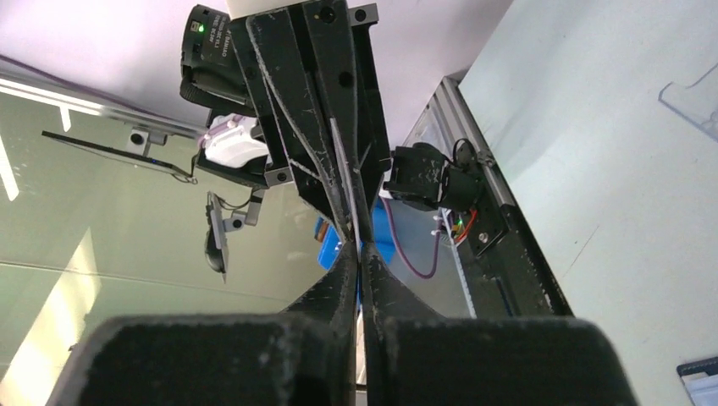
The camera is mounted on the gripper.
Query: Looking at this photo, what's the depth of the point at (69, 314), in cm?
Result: 130.9 cm
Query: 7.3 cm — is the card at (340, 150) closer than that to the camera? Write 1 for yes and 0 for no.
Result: 0
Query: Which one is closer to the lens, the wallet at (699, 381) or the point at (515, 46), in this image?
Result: The wallet at (699, 381)
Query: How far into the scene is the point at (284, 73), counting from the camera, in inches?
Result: 7.0 in
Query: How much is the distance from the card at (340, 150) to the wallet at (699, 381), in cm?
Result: 32.5 cm
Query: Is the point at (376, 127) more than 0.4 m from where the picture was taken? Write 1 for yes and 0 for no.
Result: 0
